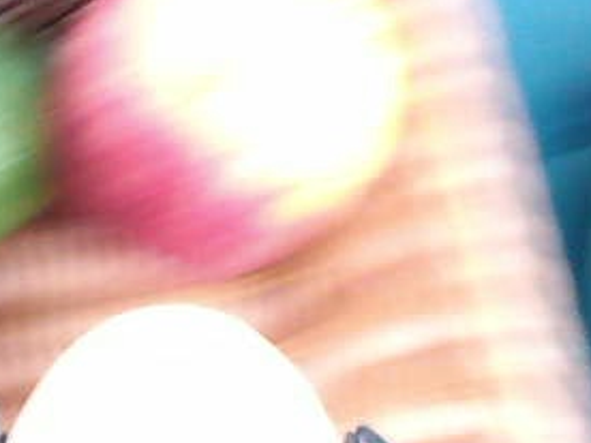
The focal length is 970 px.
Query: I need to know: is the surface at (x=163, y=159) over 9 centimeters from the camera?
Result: Yes.
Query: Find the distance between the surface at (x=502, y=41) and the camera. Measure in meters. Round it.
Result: That's 0.32 meters.
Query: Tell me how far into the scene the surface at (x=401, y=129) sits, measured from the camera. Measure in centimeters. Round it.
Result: The surface at (x=401, y=129) sits about 24 centimeters away.
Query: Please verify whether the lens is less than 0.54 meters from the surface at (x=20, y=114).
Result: Yes.
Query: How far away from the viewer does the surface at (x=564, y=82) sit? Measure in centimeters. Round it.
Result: Approximately 32 centimeters.
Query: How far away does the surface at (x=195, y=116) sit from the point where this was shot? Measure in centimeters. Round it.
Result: Approximately 21 centimeters.
